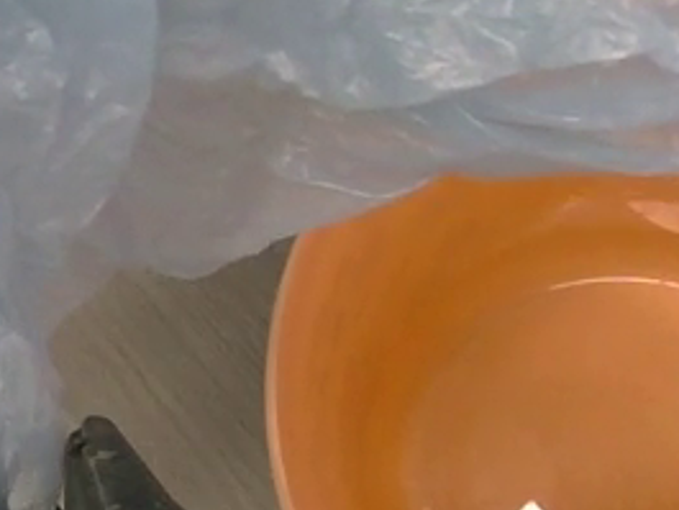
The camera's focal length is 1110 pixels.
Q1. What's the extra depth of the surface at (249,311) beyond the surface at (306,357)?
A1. 22.7 centimetres

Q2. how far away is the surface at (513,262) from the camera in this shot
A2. 53.6 centimetres

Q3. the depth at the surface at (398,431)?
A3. 52.9 centimetres

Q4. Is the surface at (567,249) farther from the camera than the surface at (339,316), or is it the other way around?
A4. the surface at (567,249)

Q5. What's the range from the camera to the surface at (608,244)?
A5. 53.8 centimetres

